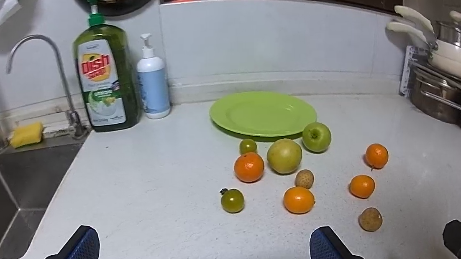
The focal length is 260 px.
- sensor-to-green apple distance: 380 millimetres
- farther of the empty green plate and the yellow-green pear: the empty green plate
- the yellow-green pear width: 51 millimetres
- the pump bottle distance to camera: 509 millimetres
